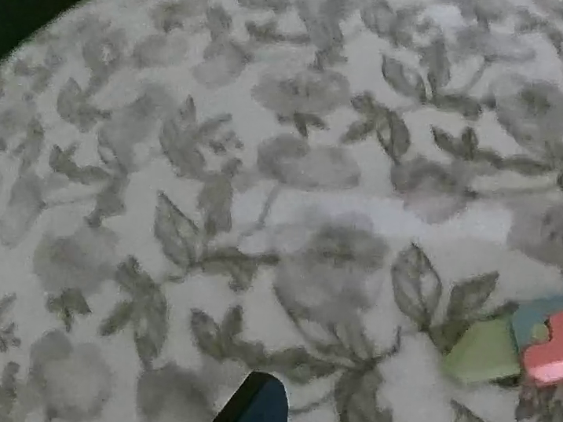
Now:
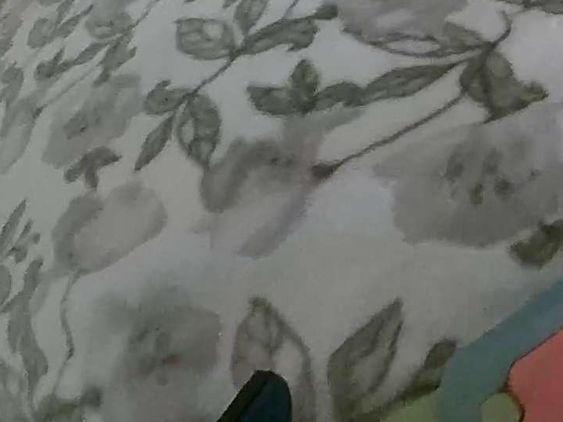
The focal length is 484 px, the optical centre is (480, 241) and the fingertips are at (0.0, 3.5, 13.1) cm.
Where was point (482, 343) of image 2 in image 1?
[538, 303]
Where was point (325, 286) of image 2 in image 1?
[459, 252]
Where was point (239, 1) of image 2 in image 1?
[431, 66]
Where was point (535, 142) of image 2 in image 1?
out of view
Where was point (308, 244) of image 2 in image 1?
[454, 229]
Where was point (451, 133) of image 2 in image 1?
[548, 202]
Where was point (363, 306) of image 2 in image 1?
[478, 269]
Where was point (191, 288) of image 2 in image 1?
[375, 223]
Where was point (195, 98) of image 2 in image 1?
[393, 116]
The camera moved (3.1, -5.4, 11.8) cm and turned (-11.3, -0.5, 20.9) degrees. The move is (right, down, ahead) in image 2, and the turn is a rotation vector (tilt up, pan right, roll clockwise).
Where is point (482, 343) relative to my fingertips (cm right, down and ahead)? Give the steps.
Same point in image 1: (538, 303)
Lens distortion: small
Corrected for the turn = (538, 303) rotated by (11.3, 0.5, -20.9) degrees = (543, 184)
Parallax in y = 184 - 343 = -159 px
Pixels from centre = 184 - 241 = -57 px
Depth = (focal length * move down - pixels from centre * move ahead) / parallax = (484 * (-5.4) - (-57) * 11.8) / (-159) = (-2613.6 - (-672.6)) / (-159) = -1941 / (-159) = 12.2 cm
Right of the camera = (x - centre x) * depth / focal length = (482 - 480) * 12.2 / 484 = 0.1 cm
Down from the camera = (y - centre y) * depth / focal length = (343 - 241) * 12.2 / 484 = 2.6 cm
Offset = (right, down, depth) - fingertips = (0.1, 2.6, 12.2) - (0.0, 3.5, 13.1) = (0.1, -0.9, -0.9) cm
Between the fingers? maybe
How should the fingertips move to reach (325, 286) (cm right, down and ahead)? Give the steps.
Same point in image 1: (459, 252)
Lens distortion: small
Corrected for the turn = (459, 252) rotated by (11.3, 0.5, -20.9) degrees = (451, 164)
Parallax in x = 451 - 325 = 126 px
Pixels from centre = 451 - 480 = -29 px
Depth = (focal length * move right - pixels from centre * move ahead) / parallax = (484 * 3.1 - (-29) * 11.8) / 126 = (1500.4 - (-342.2)) / 126 = 1842.6 / 126 = 14.6 cm
Right of the camera ~ -4.9 cm
Down from the camera ~ 1.4 cm
Offset = (right, down, depth) - fingertips = (-4.9, 1.4, 14.6) - (0.0, 3.5, 13.1) = (-4.9, -2.1, 1.5) cm
Between the fingers? no
